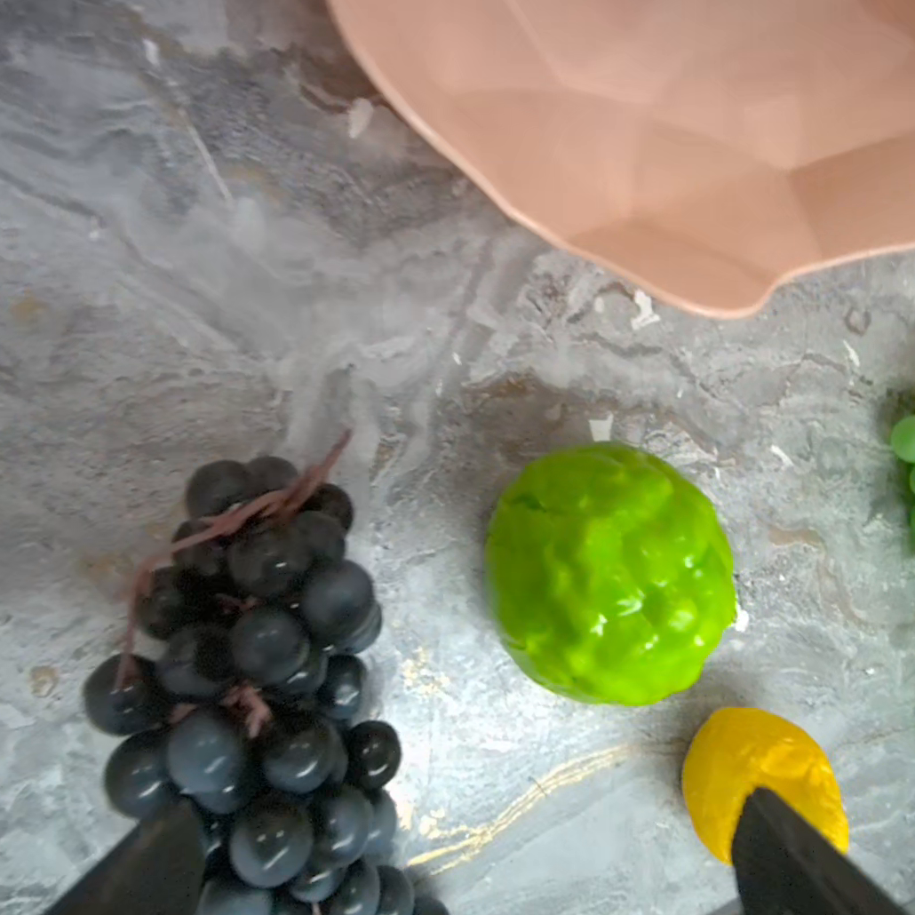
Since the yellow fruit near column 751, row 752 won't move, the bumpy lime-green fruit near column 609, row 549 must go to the right in the image to meet it.
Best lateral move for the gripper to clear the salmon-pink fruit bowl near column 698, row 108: left.
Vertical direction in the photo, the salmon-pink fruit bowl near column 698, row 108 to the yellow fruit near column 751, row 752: down.
